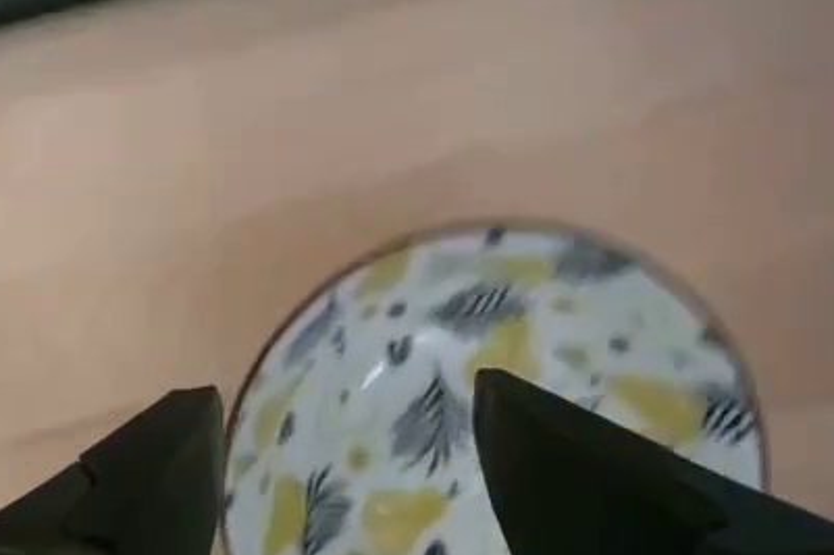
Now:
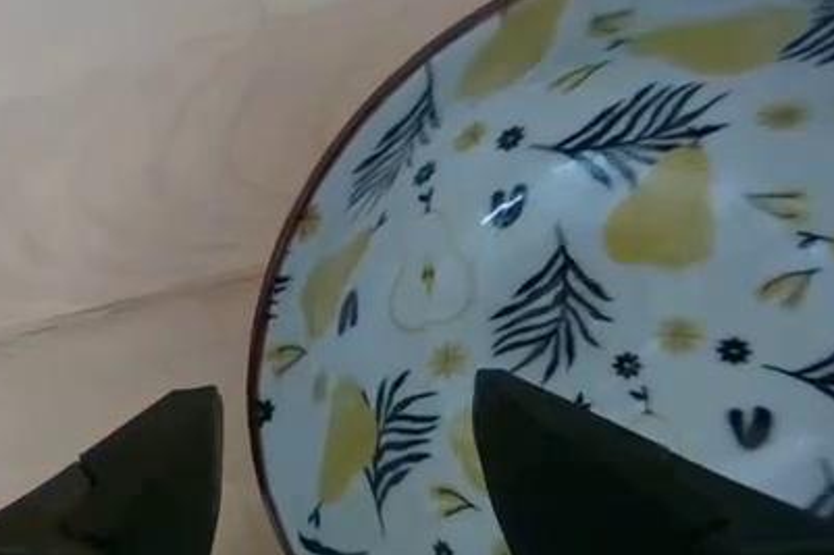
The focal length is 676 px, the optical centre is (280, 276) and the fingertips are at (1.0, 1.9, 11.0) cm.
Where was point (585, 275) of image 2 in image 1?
[453, 398]
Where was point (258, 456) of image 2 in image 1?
[223, 528]
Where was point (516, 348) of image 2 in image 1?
[409, 449]
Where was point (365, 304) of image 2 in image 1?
[299, 421]
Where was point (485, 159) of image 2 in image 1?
[381, 323]
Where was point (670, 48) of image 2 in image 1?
[486, 269]
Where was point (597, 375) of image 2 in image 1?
[465, 470]
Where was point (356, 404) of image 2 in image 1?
[292, 493]
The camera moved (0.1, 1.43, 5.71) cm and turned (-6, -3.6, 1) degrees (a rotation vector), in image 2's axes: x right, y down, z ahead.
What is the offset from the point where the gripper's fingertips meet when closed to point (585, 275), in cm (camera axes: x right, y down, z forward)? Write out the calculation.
Same point in image 1: (453, 398)
Lens distortion: small
Without the rotation = (453, 398) rotated by (6, 3.6, -1) degrees = (498, 324)
Parallax in x = 498 - 585 = -87 px
Pixels from centre = 498 - 280 = 218 px
Depth = (focal length · move right - pixels from centre · move ahead) / parallax = (676 · 0.1 - 218 · 5.71) / (-87) = (67.6 - 1244.78) / (-87) = -1177.18 / (-87) = 13.5 cm
Right of the camera = (x - centre x) · depth / focal length = (585 - 280) · 13.5 / 676 = 6.1 cm
Down from the camera = (y - centre y) · depth / focal length = (275 - 276) · 13.5 / 676 = 0.0 cm
From the fingertips = (right, down, depth) - fingertips = (6.1, 0.0, 13.5) - (1.0, 1.9, 11.0) = (5.1, -1.9, 2.5) cm
Would closing now pinch that exact spot? no
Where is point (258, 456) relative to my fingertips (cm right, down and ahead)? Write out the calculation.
Same point in image 1: (223, 528)
Lens distortion: small
Without the rotation = (223, 528) rotated by (6, 3.6, -1) degrees = (270, 450)
Parallax in x = 270 - 258 = 12 px
Pixels from centre = 270 - 280 = -10 px
Depth = (focal length · move right - pixels from centre · move ahead) / parallax = (676 · 0.1 - (-10) · 5.71) / 12 = (67.6 - (-57.1)) / 12 = 124.7 / 12 = 10.4 cm
Right of the camera = (x - centre x) · depth / focal length = (258 - 280) · 10.4 / 676 = -0.3 cm
Down from the camera = (y - centre y) · depth / focal length = (456 - 276) · 10.4 / 676 = 2.8 cm
From the fingertips = (right, down, depth) - fingertips = (-0.3, 2.8, 10.4) - (1.0, 1.9, 11.0) = (-1.3, 0.9, -0.6) cm
Would closing now pinch that exact spot? yes
